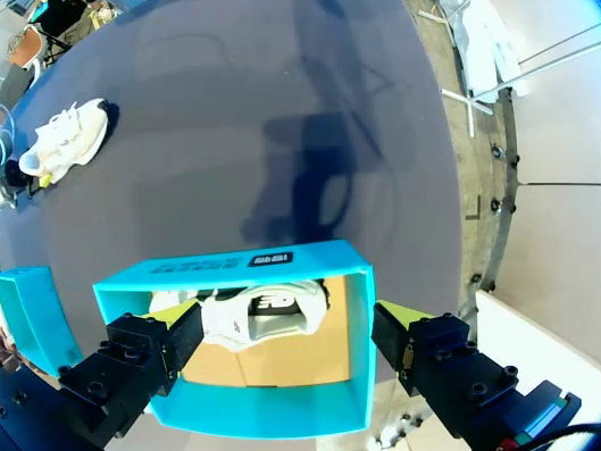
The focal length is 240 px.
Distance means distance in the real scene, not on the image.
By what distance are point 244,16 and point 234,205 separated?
1.218 ft

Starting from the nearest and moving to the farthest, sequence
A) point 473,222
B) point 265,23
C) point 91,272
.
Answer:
point 265,23 → point 91,272 → point 473,222

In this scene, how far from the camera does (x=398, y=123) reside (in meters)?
0.356

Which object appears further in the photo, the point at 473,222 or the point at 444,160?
the point at 473,222

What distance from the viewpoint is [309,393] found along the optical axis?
1.262ft

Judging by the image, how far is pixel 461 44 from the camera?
2.996ft

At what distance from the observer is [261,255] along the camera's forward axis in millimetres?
338

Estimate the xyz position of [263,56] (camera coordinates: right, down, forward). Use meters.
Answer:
(-0.062, -0.291, 0.337)

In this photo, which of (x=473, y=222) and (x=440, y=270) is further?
(x=473, y=222)

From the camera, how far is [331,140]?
35.8 cm

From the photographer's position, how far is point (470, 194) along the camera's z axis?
1.130m

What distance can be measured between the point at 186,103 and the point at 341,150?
0.278 metres

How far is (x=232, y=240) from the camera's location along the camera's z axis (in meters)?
0.376

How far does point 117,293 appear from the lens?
28.5 cm

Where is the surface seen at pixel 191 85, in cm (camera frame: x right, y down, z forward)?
(-19.1, -24.6, 34.1)

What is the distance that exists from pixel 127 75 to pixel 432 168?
62.8 cm

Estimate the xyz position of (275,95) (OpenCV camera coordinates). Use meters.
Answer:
(-0.039, -0.209, 0.348)

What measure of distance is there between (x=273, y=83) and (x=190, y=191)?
22.6cm

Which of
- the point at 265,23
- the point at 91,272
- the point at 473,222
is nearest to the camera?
the point at 265,23

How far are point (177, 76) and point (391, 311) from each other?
0.473 metres

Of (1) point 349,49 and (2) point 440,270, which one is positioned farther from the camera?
(2) point 440,270

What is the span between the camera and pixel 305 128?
355 mm

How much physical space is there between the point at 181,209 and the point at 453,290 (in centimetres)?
53.0
